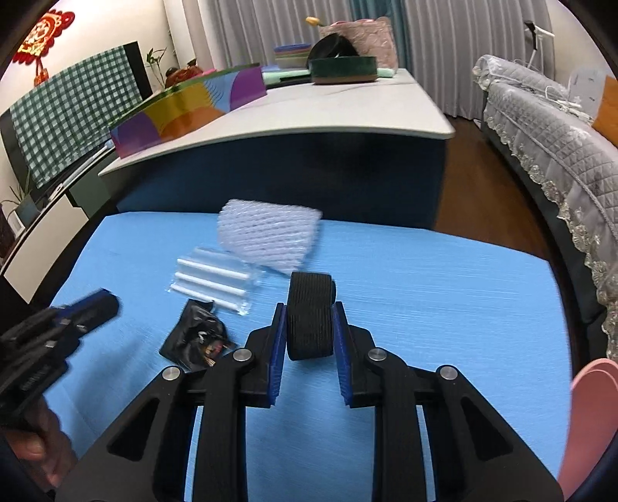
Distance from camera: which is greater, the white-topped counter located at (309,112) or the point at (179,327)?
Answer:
the white-topped counter located at (309,112)
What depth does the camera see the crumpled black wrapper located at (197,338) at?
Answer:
14.5 centimetres
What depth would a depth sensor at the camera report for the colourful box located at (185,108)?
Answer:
23.9 centimetres
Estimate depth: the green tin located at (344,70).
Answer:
34.9 centimetres
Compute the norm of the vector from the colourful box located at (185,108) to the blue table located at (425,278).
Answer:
33.6 centimetres
